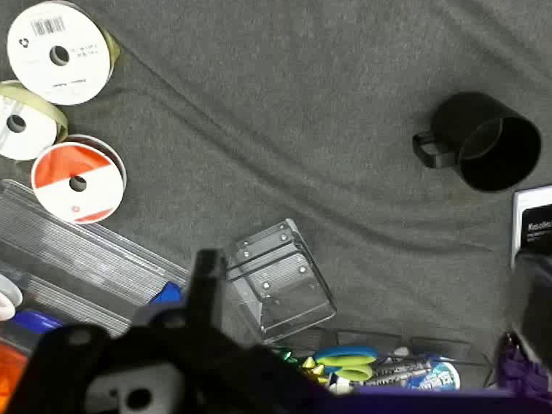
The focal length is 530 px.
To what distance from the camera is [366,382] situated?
78.8 cm

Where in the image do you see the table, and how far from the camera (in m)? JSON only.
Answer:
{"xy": [281, 36], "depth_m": 0.566}

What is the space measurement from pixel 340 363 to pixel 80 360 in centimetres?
72.1

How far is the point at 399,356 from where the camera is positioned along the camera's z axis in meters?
0.785

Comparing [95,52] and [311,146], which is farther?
[311,146]

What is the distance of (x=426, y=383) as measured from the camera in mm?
767

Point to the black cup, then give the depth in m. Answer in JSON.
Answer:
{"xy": [477, 138], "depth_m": 0.607}

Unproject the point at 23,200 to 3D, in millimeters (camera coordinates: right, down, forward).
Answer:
(-299, -8, 633)

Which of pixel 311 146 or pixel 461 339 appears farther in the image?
pixel 461 339

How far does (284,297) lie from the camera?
0.709 metres

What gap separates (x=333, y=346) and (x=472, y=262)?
229 millimetres

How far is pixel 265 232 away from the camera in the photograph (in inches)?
26.75

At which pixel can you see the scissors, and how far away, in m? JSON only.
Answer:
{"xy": [345, 361], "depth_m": 0.778}

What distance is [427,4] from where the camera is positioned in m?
0.560

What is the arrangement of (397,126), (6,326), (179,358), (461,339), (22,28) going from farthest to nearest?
(461,339)
(6,326)
(397,126)
(22,28)
(179,358)

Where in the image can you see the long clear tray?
(90, 240)

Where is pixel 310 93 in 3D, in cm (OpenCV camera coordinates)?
(3.8, -12.6, 59.7)

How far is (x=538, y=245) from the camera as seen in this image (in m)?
0.705

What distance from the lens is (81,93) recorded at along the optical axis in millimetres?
564

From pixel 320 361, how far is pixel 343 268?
0.529 ft

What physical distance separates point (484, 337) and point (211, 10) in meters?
0.590
